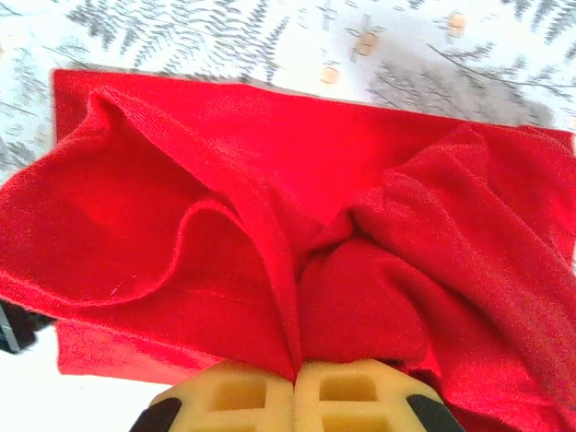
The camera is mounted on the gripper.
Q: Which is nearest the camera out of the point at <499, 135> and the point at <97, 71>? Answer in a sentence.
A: Of the point at <499, 135> and the point at <97, 71>, the camera is closer to the point at <499, 135>.
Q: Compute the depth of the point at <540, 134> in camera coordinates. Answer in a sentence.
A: In this image, the depth of the point at <540, 134> is roughly 0.238m.
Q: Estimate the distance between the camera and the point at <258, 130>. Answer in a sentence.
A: Relative to the camera, the point at <258, 130> sits at a depth of 0.250m.
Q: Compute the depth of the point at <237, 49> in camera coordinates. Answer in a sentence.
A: Along the camera's viewing axis, the point at <237, 49> is 0.252m out.
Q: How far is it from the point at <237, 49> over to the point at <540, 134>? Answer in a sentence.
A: The 3D distance between the point at <237, 49> and the point at <540, 134> comes to 0.215m.
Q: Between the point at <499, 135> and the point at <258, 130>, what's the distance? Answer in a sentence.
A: Measured in 3D, the distance from the point at <499, 135> to the point at <258, 130> is 0.152m.
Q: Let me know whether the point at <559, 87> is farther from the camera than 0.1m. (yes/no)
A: yes
